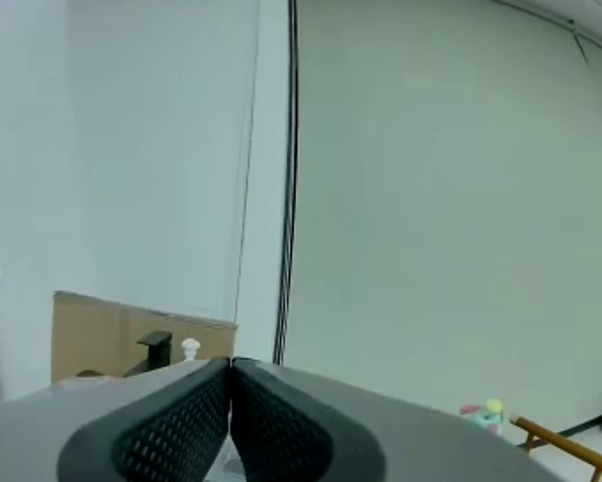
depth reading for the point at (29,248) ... 0.625 metres
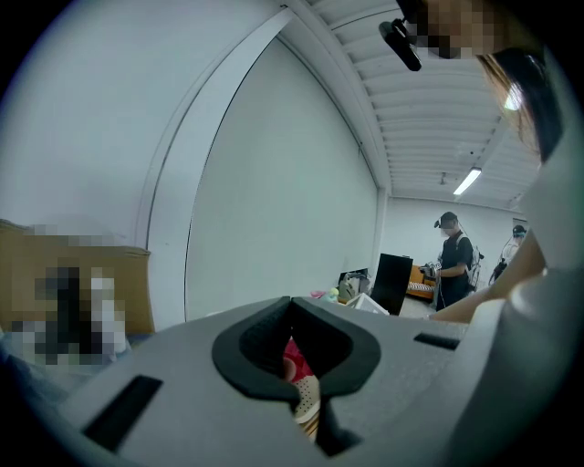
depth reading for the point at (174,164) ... 0.248 metres
